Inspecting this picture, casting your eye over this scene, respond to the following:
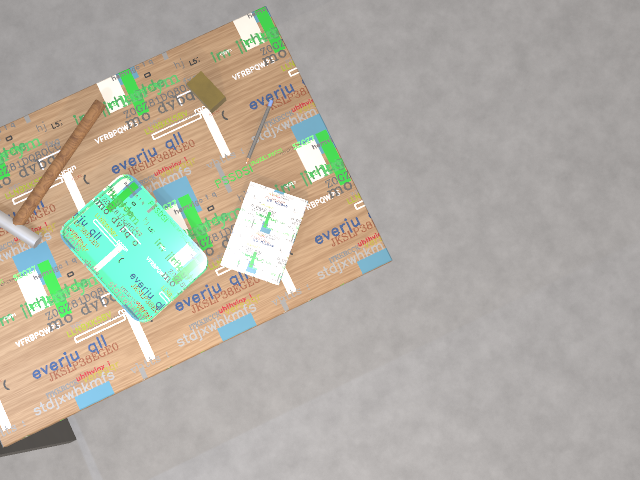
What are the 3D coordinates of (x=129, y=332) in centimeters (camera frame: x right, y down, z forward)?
(-37.1, 18.0, 204.2)

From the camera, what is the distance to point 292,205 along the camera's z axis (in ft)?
6.790

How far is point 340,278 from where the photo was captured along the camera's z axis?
2061mm

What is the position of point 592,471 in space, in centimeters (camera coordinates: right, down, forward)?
(69.4, 58.9, 266.9)

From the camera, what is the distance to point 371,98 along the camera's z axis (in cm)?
280.6

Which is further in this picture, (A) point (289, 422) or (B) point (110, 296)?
(A) point (289, 422)

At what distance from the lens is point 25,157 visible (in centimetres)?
209.1

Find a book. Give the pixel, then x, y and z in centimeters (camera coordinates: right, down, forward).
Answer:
(264, 233), at (-10.9, -1.3, 206.1)

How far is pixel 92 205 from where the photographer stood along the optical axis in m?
2.075

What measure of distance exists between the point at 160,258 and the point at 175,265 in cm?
3.3

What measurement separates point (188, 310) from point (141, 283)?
0.350 ft

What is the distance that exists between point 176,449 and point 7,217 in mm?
881

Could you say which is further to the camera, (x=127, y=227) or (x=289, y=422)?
(x=289, y=422)

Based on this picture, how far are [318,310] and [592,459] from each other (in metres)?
0.795

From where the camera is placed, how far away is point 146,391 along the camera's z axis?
2.688 meters

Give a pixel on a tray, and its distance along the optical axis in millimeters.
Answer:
(134, 248), 2063 millimeters

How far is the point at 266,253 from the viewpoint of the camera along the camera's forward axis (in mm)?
2055

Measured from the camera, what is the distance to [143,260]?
2.060 metres
